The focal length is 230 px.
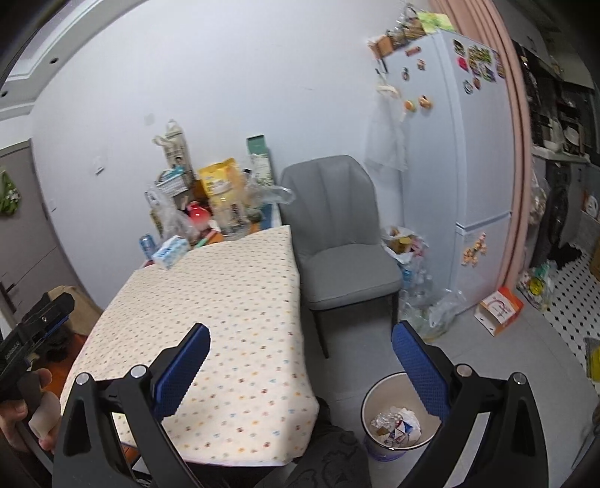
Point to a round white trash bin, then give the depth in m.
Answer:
[396, 417], 0.608 m

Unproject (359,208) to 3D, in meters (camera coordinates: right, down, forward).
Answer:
(0.298, -0.244, 1.107)

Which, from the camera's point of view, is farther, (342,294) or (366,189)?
(366,189)

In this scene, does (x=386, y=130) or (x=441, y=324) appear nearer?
(x=441, y=324)

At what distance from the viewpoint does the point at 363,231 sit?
1152mm

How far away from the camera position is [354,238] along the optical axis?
1195 millimetres

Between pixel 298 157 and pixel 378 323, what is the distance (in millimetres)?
1029

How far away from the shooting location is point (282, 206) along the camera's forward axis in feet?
3.563

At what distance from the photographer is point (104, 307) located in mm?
1456

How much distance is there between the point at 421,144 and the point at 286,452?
1193 millimetres

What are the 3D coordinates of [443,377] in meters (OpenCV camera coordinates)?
(0.054, 0.045, 0.065)

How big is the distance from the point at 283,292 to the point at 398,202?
1.112 metres

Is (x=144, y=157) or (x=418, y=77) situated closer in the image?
(x=418, y=77)

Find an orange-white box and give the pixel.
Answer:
(498, 310)

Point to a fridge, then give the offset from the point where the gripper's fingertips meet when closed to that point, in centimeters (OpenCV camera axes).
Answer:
[449, 157], offset (62.0, -45.4, 61.4)

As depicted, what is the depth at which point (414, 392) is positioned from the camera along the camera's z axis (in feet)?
1.851

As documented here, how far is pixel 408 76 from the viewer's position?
0.727 m

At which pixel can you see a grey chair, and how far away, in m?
(344,240), 1.208 m

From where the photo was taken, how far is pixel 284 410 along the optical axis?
268 mm

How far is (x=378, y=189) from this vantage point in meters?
1.270

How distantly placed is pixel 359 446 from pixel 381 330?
918 mm
